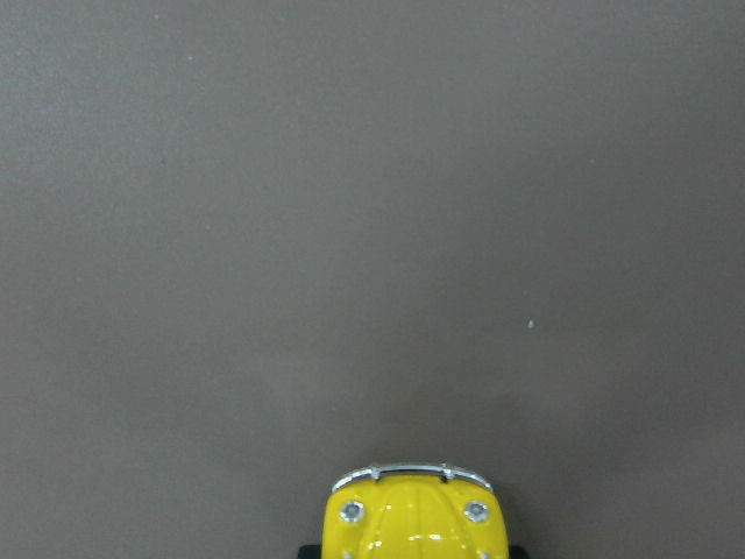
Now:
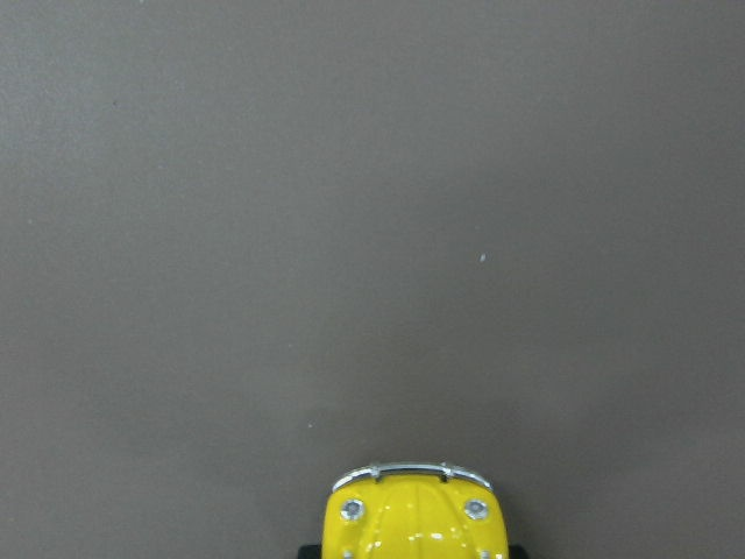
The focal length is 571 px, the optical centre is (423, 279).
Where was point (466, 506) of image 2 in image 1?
moved
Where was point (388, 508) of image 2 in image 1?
moved
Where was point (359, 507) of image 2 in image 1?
moved
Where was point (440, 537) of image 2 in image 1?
moved
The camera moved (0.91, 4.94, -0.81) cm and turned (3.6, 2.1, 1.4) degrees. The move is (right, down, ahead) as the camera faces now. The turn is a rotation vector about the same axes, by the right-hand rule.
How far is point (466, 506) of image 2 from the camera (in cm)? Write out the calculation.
Match in image 1: it moved, so can't triangulate
Estimated depth ≈ 14.4 cm
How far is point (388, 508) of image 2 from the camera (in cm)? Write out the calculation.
Match in image 1: it moved, so can't triangulate
Estimated depth ≈ 14.2 cm
